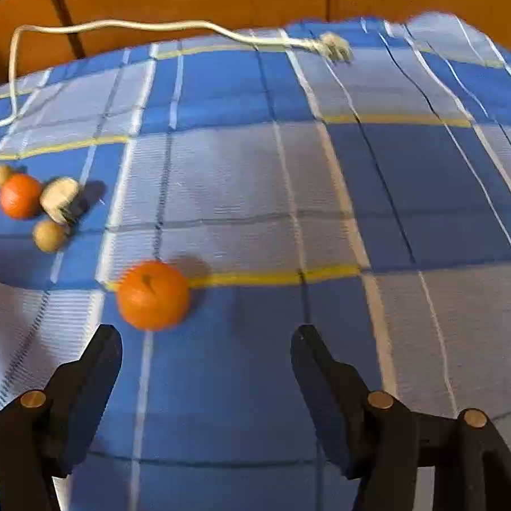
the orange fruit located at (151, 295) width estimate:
4.0 centimeters
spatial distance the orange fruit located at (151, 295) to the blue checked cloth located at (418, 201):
20.1 centimeters
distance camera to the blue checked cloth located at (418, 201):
22.4 centimeters
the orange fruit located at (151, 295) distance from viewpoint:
17.8 centimeters
